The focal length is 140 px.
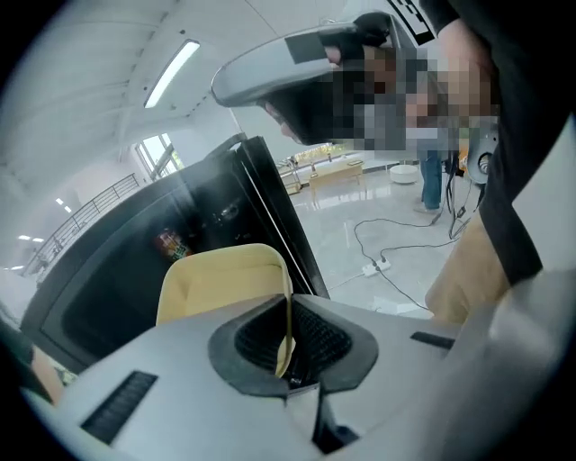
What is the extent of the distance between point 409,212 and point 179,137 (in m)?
5.67

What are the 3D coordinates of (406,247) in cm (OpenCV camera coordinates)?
(120.0, 18.6, 111.3)

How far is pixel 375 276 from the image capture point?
3.407 ft

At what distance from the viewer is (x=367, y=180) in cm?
258.2

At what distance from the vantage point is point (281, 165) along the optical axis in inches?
123.72

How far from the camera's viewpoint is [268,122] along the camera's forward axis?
2757mm

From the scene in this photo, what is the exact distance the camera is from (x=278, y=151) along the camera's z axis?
3225mm

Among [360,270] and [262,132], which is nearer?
[360,270]

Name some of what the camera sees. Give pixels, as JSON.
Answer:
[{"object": "yellow container", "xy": [218, 282]}]

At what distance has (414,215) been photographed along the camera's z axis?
54.07 inches

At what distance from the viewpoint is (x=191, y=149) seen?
10.625 feet

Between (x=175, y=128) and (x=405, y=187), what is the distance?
534.5cm

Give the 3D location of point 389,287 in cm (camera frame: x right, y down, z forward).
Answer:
(83.0, 48.1, 90.8)

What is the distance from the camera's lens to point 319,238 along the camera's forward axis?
174.1cm

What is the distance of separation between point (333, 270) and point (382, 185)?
208.5 cm

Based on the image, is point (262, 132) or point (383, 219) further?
point (262, 132)

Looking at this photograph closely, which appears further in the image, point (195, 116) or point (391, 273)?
point (195, 116)

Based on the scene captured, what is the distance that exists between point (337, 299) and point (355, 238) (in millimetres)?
774
